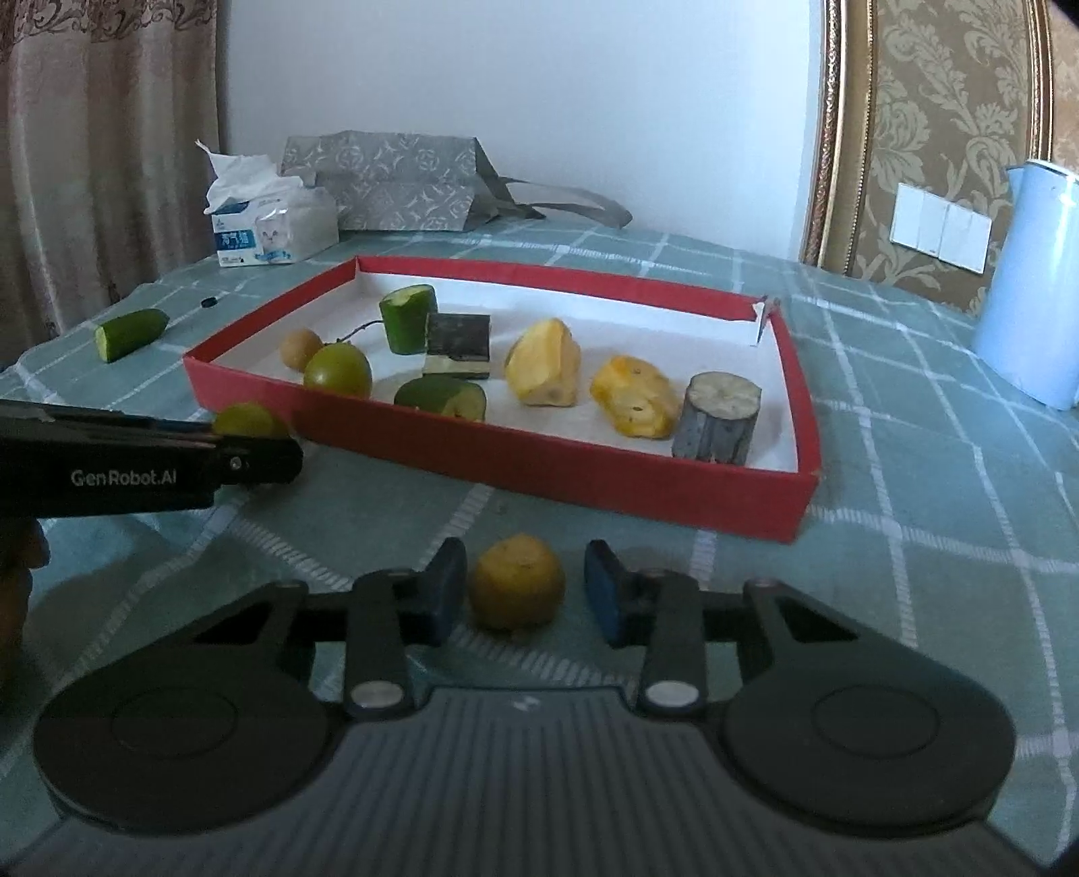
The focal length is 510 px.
1. To reach the red box seen at (743, 500), which way would the small brown round fruit seen at (301, 345) need to slide across the image, right or left?
right
2. quick one: does the yellow chunk seen at (634, 394) move right or left to get to the small brown round fruit seen at (301, 345)?
left
3. Does the yellow chunk seen at (634, 394) come in wider than 0.09 meters? (Y/N)
N
